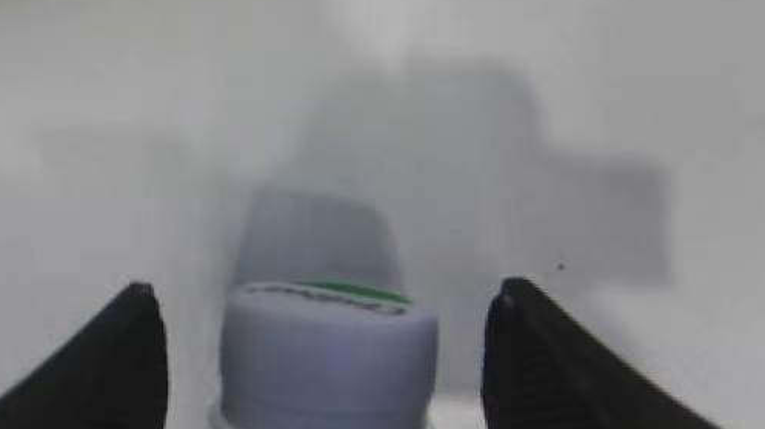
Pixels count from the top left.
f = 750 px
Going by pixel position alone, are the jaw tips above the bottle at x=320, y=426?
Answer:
yes
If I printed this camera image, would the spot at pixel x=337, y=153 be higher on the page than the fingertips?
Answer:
yes
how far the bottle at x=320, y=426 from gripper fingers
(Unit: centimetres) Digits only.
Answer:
2.5
